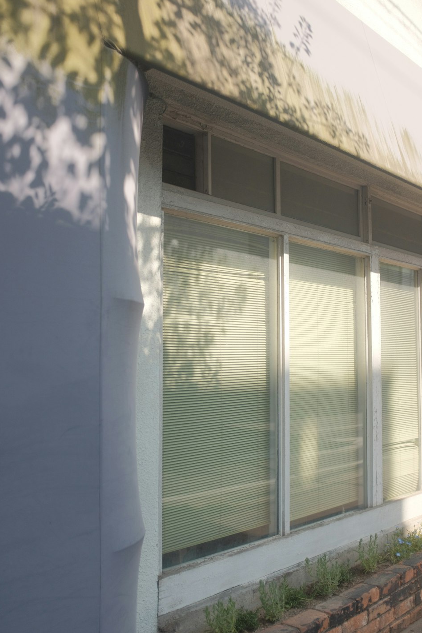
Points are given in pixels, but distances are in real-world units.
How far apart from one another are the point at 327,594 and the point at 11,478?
9.19 ft

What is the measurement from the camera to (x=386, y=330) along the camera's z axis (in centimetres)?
577

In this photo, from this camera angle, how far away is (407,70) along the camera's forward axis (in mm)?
5344

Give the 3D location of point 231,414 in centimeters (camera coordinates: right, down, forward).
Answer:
(14, 66, 419)

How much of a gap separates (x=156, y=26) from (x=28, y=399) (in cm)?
183

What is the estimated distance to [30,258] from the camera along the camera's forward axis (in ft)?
7.87

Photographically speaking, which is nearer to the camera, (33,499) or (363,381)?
(33,499)

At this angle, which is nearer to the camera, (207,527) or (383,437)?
(207,527)

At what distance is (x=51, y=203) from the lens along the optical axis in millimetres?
2460

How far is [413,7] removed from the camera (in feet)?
19.7

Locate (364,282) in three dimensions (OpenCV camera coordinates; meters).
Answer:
(1.37, -0.31, 5.53)

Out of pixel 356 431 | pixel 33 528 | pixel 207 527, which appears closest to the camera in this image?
pixel 33 528

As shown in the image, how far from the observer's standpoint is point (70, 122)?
255 cm

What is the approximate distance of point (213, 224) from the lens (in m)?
4.15

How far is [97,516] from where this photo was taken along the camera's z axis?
2508 millimetres

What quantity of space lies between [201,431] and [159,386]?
59cm

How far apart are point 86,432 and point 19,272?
683 millimetres

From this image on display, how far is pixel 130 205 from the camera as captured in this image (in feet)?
9.21

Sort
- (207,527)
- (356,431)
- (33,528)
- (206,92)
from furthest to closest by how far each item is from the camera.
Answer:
(356,431)
(207,527)
(206,92)
(33,528)

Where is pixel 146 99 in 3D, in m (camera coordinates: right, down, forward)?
(-0.33, -1.11, 3.17)

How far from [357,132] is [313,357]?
1717 mm

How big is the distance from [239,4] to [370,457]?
12.3 feet

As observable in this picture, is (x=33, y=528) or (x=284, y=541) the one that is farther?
(x=284, y=541)
